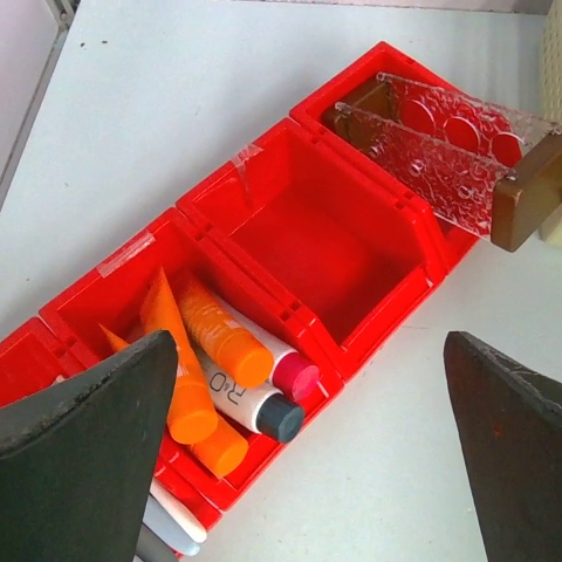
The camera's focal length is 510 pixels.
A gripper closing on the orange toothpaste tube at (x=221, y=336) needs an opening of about 3 cm.
